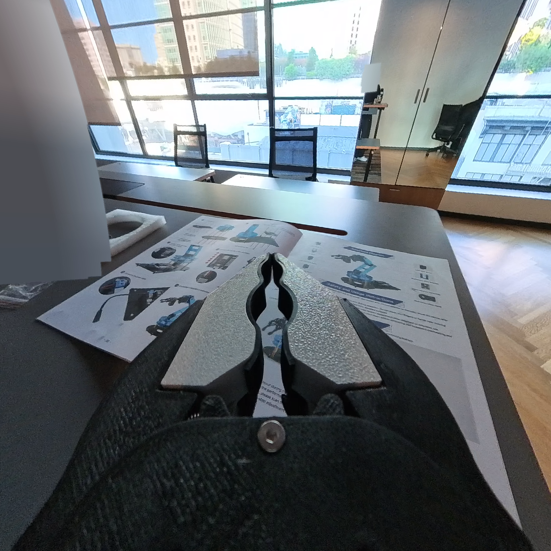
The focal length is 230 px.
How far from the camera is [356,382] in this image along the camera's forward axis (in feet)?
0.213

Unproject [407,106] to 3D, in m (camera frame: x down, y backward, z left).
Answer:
(-1.545, -2.111, -1.207)

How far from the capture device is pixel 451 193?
103.74 inches

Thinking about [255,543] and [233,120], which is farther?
[233,120]

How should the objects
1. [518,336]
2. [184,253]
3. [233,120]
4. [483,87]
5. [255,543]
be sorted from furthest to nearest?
[233,120] → [483,87] → [518,336] → [184,253] → [255,543]

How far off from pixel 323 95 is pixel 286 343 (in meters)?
3.564

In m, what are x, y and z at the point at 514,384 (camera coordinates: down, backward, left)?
(0.582, -1.235, -1.276)

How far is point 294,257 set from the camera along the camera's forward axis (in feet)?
1.070

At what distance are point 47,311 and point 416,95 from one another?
2849 millimetres

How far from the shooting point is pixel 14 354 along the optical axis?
21.3 centimetres

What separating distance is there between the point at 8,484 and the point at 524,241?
356.6 centimetres

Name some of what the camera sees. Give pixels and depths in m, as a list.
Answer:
- open illustrated booklet (372, 286): 0.280 m

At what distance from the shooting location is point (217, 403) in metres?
0.059

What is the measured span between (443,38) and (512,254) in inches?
76.54

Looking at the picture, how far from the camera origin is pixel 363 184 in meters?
2.620

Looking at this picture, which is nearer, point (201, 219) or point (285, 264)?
point (285, 264)

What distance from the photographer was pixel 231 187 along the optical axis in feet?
1.922

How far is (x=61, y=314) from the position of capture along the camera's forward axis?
0.826 ft
